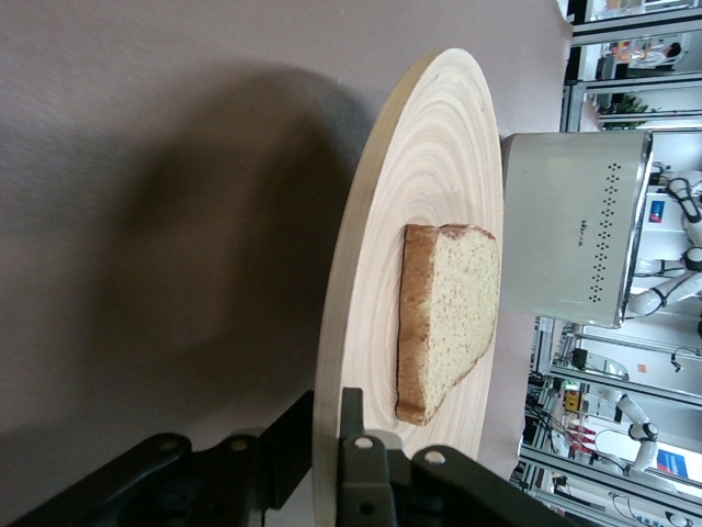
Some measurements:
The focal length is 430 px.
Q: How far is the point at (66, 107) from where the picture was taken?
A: 0.126 meters
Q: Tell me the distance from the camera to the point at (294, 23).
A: 0.205 meters
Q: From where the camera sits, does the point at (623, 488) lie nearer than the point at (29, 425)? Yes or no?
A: no
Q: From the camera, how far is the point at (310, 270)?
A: 0.241 meters
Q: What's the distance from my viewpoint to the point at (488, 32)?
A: 0.480 meters
